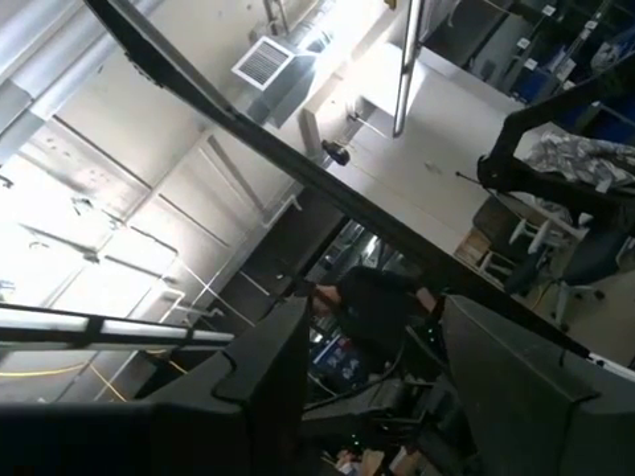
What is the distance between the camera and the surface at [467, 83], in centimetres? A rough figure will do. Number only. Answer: 486
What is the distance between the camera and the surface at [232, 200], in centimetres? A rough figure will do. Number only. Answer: 443
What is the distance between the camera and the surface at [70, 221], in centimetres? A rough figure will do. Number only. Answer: 291
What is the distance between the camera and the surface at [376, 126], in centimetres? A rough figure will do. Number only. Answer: 515
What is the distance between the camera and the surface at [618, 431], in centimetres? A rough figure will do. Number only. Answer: 5
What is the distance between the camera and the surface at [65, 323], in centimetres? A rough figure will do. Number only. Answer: 206
